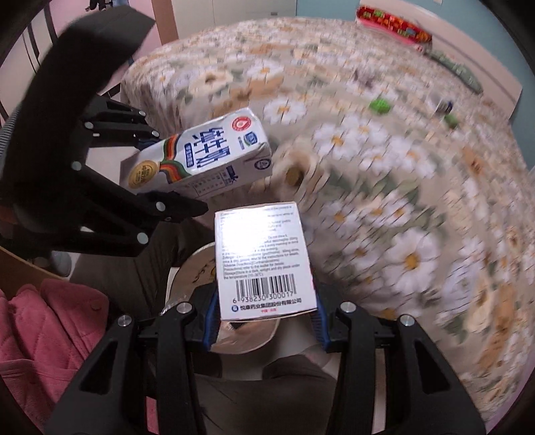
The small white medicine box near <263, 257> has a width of four centimetres.
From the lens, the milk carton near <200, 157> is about thirteen centimetres away.
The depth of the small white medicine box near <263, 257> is nine centimetres.
